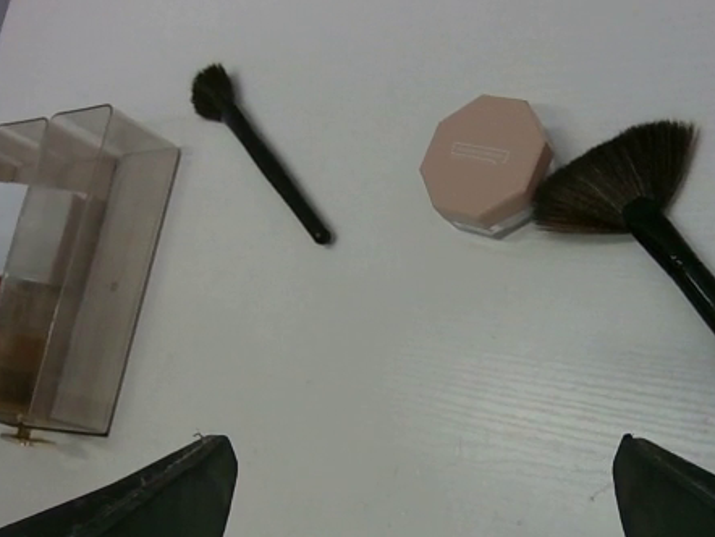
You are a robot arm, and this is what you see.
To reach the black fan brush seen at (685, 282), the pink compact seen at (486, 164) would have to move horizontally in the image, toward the right.
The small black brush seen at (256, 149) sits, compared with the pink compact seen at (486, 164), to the left in the photo.
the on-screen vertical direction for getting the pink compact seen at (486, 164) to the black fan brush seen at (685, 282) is down
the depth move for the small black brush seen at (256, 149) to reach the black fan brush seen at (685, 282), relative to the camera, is closer
